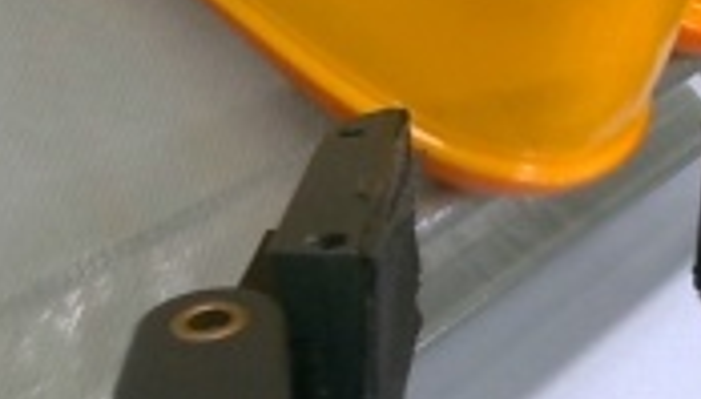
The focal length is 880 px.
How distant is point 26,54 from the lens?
171 millimetres

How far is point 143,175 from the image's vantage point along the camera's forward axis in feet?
0.537

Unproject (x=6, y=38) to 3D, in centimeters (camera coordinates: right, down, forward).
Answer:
(-6.2, -3.0, 17.2)

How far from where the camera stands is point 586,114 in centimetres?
14.7

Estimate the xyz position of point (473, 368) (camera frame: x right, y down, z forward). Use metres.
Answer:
(0.052, 0.070, 0.358)

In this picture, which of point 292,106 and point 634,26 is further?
point 292,106

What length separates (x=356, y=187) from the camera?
9.2cm

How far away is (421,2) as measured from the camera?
14.6 cm

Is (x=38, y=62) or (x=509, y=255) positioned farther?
(x=509, y=255)

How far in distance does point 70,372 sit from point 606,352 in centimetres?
28.3

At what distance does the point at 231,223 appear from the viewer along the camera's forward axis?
0.530ft

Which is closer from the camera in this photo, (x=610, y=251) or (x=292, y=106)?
(x=292, y=106)

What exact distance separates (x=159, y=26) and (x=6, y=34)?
0.027 meters

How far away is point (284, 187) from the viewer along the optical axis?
16.7cm

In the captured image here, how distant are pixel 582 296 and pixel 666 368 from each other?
5.1cm

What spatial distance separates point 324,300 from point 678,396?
33.8 cm

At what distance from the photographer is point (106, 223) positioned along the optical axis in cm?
15.8

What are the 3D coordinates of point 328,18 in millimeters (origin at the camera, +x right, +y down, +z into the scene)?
(-3, -33, 160)

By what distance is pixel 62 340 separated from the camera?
5.73 inches

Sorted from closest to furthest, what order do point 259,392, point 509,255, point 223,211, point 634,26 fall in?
point 259,392
point 634,26
point 223,211
point 509,255

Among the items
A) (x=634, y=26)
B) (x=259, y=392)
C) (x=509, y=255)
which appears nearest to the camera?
(x=259, y=392)

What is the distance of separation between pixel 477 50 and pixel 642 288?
0.937 feet
